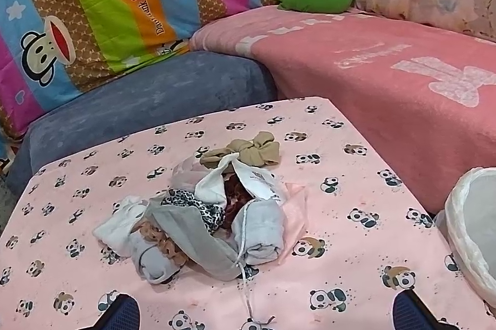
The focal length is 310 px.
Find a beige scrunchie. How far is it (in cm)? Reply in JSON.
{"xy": [260, 151], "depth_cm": 41.9}
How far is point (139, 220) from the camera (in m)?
0.346
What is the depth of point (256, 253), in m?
0.295
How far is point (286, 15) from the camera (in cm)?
102.3
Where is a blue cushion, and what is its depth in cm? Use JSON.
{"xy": [196, 83], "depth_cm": 78.3}
